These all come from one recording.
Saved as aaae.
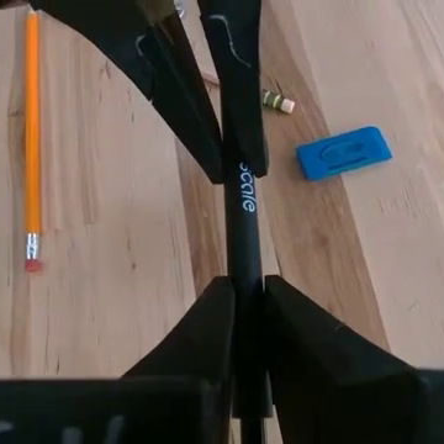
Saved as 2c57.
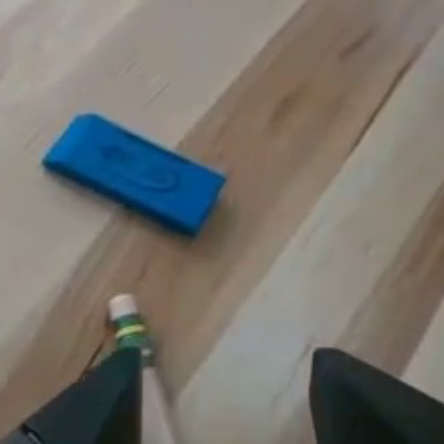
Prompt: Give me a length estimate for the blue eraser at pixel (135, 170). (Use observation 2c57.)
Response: Along its longest axis, the blue eraser at pixel (135, 170) measures 5 centimeters.

